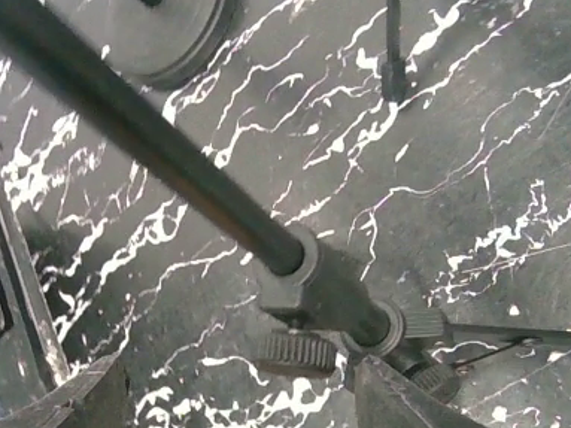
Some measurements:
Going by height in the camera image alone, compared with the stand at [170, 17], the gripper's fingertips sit lower.
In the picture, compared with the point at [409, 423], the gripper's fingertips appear higher.
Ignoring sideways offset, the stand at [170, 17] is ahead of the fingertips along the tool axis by 326 mm.
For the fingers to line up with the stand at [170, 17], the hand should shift 51 mm left.
